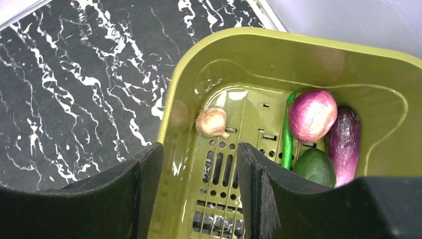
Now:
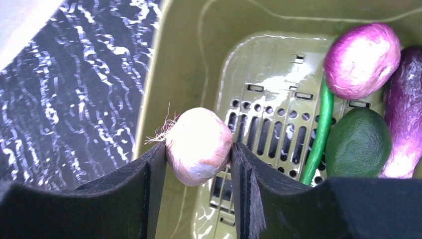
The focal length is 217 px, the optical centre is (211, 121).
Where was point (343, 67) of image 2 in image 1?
[305, 121]
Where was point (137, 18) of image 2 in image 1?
[113, 52]
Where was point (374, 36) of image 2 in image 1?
[324, 101]
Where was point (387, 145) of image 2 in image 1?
[334, 177]
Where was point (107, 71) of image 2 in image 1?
[72, 101]
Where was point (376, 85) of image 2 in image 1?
[324, 133]
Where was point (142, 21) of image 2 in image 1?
[116, 55]
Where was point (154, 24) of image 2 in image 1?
[132, 60]
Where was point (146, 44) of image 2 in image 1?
[121, 78]
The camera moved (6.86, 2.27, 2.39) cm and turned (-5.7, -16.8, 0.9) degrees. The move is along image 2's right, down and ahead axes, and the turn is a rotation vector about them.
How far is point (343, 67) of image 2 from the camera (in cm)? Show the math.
In image 1: (305, 121)
Lens distortion: small
With the camera's turn undone = (305, 121) rotated by (5.7, 16.8, -0.9) degrees = (395, 95)
Parallax in x = 395 - 343 = 52 px
Pixels from centre = 395 - 211 = 184 px
Depth = (focal length * move right - pixels from centre * move ahead) / parallax = (217 * 6.86 - 184 * 2.39) / 52 = (1488.62 - 439.76) / 52 = 1048.86 / 52 = 20.2 cm
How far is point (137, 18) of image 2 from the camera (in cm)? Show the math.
In image 1: (113, 52)
Lens distortion: small
With the camera's turn undone = (113, 52) rotated by (5.7, 16.8, -0.9) degrees = (179, 35)
Parallax in x = 179 - 137 = 42 px
Pixels from centre = 179 - 211 = -32 px
Depth = (focal length * move right - pixels from centre * move ahead) / parallax = (217 * 6.86 - (-32) * 2.39) / 42 = (1488.62 - (-76.48)) / 42 = 1565.1 / 42 = 37.3 cm
